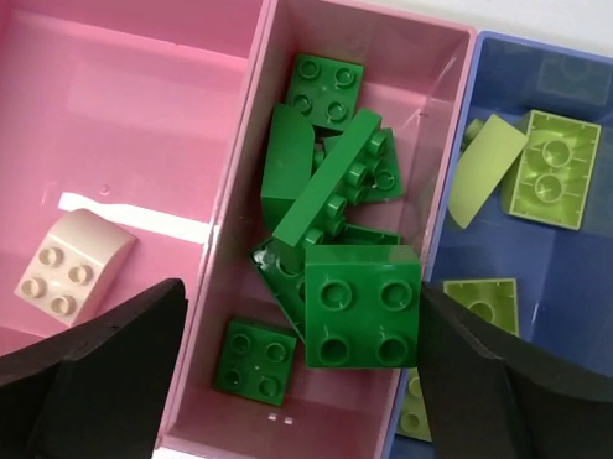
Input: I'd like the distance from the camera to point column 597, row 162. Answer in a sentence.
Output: The photo places point column 597, row 162 at a depth of 0.207 meters.
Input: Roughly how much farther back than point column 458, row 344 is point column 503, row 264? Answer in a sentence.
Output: Point column 503, row 264 is more remote from the camera than point column 458, row 344 by 0.129 meters.
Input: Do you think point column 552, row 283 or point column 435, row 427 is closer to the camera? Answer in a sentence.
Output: Between point column 552, row 283 and point column 435, row 427, the lens is nearest to point column 435, row 427.
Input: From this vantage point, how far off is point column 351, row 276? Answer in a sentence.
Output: Point column 351, row 276 appears at a camera distance of 0.132 meters.
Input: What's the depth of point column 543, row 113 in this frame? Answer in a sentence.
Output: The camera depth at point column 543, row 113 is 0.210 meters.
